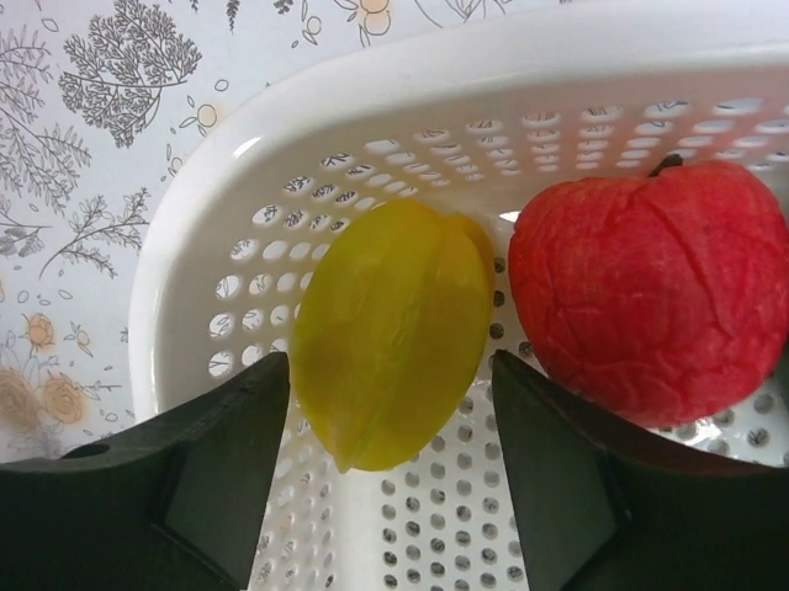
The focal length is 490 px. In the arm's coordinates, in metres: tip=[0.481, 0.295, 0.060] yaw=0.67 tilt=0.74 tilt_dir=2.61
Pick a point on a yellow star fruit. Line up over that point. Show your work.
Yellow star fruit: pixel (388, 320)
Going straight down, the gripper lands at: (390, 363)
Offset right in the picture: about 0.005 m
Offset up in the picture: about 0.018 m
Picture right, in the arm's axes = (cos(yaw), sin(yaw)) = (cos(0.67), sin(0.67)) = (0.784, 0.621)
Picture up, in the arm's axes = (-sin(yaw), cos(yaw)) = (-0.621, 0.784)
Move = offset right * picture right + offset up * picture up = 0.005 * (0.784, 0.621) + 0.018 * (-0.621, 0.784) = (-0.007, 0.017) m
Target = tip + move = (0.481, 0.295) + (-0.007, 0.017) = (0.474, 0.312) m
Length of the move = sqrt((-0.007)^2 + 0.017^2) = 0.018 m
Lined up before moving (within 0.02 m)? 0.018 < 0.02, so yes
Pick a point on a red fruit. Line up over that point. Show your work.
Red fruit: pixel (647, 289)
Going straight down, the gripper lands at: (390, 363)
Offset right in the picture: about 0.065 m
Offset up in the picture: about 0.032 m
Picture right, in the arm's axes = (cos(yaw), sin(yaw)) = (cos(0.67), sin(0.67)) = (0.784, 0.621)
Picture up, in the arm's axes = (-sin(yaw), cos(yaw)) = (-0.621, 0.784)
Move = offset right * picture right + offset up * picture up = 0.065 * (0.784, 0.621) + 0.032 * (-0.621, 0.784) = (0.031, 0.065) m
Target = tip + move = (0.481, 0.295) + (0.031, 0.065) = (0.512, 0.360) m
Length of the move = sqrt(0.031^2 + 0.065^2) = 0.072 m
Lined up before moving (within 0.02 m)? 0.072 >= 0.02, so no
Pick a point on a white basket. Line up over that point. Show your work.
White basket: pixel (370, 111)
Going straight down, the gripper lands at: (390, 363)
Offset right in the picture: about 0.011 m (measured parallel to the ground, though from here the point appears left of the landing spot)
Offset up in the picture: about 0.065 m
Picture right, in the arm's axes = (cos(yaw), sin(yaw)) = (cos(0.67), sin(0.67)) = (0.784, 0.621)
Picture up, in the arm's axes = (-sin(yaw), cos(yaw)) = (-0.621, 0.784)
Move = offset right * picture right + offset up * picture up = 0.011 * (0.784, 0.621) + 0.065 * (-0.621, 0.784) = (-0.032, 0.058) m
Target = tip + move = (0.481, 0.295) + (-0.032, 0.058) = (0.449, 0.353) m
Length of the move = sqrt((-0.032)^2 + 0.058^2) = 0.066 m
Lined up before moving (within 0.02 m)? 0.066 >= 0.02, so no
